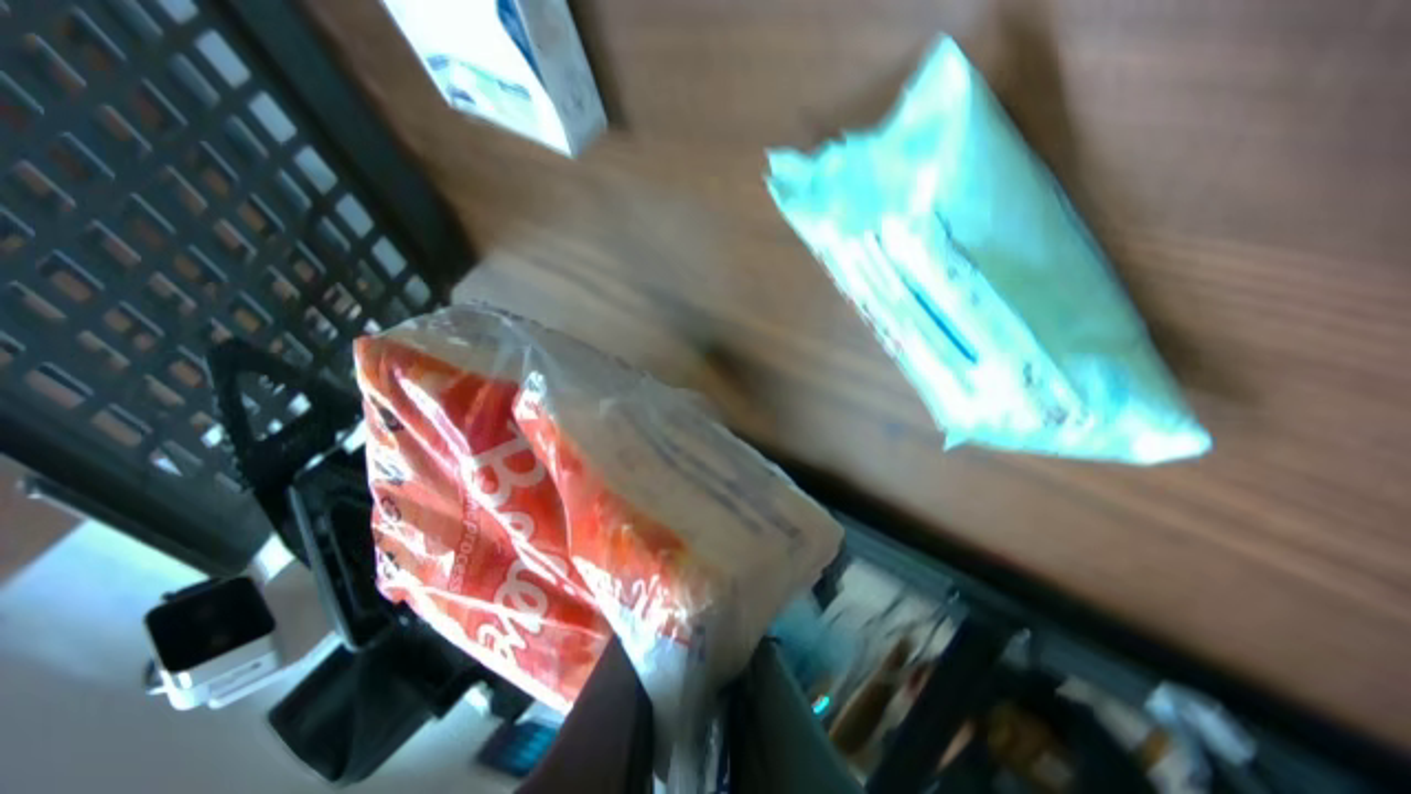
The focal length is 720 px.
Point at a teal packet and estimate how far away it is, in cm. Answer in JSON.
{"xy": [929, 210], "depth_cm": 17.5}
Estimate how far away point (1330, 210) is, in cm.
14.6
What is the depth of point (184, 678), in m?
0.283
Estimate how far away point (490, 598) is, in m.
0.122
